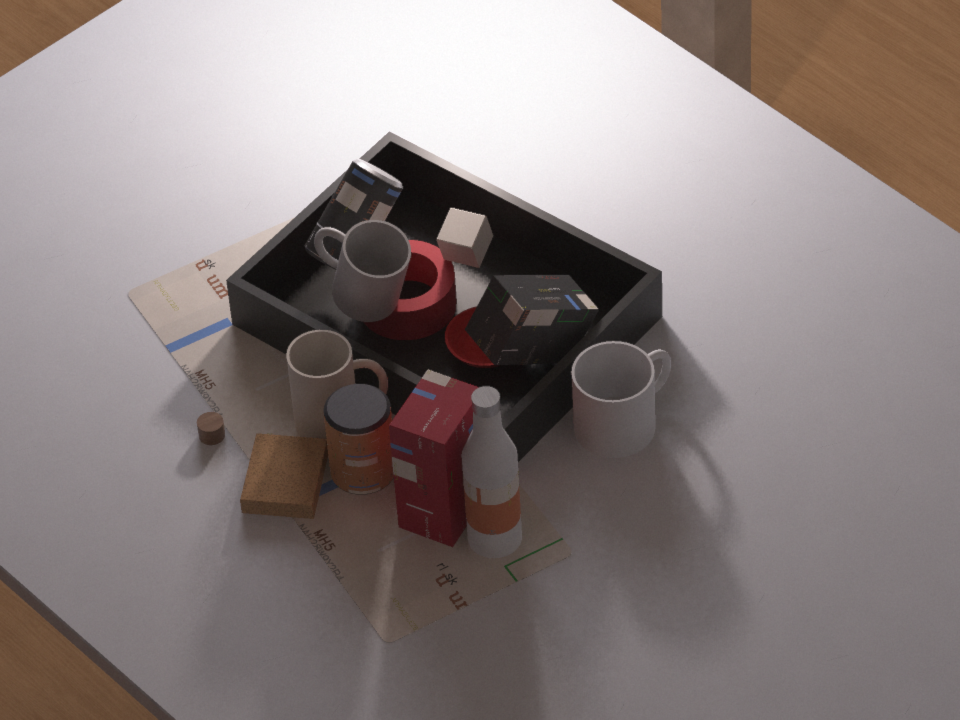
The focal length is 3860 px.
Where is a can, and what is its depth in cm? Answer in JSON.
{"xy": [355, 204], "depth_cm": 442.7}
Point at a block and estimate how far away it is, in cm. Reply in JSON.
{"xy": [464, 237], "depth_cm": 443.2}
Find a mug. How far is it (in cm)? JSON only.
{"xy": [616, 397], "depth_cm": 438.3}
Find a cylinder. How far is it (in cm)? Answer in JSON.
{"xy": [211, 428], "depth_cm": 435.3}
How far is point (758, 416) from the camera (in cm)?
435.9
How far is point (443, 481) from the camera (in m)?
4.169
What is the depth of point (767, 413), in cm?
436.1
